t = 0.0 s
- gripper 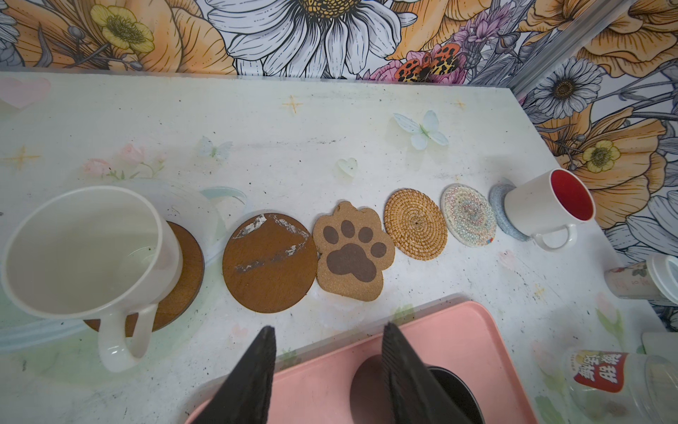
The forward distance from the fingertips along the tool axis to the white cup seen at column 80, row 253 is 10 cm.
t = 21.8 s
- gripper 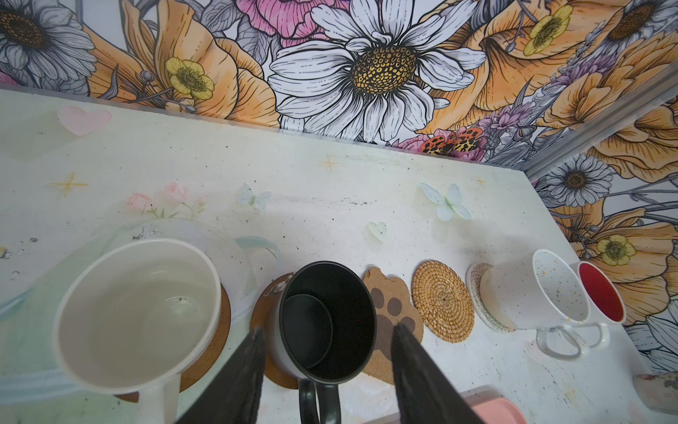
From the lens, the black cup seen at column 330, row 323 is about 27 cm away.
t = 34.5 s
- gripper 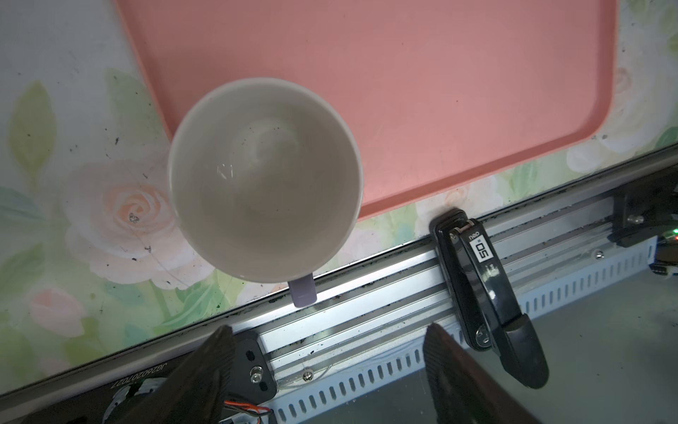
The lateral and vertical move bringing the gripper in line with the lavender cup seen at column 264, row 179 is 5 cm left and 2 cm up.
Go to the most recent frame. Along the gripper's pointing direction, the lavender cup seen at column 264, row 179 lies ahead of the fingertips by 11 cm.
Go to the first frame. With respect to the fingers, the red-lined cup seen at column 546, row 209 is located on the right.
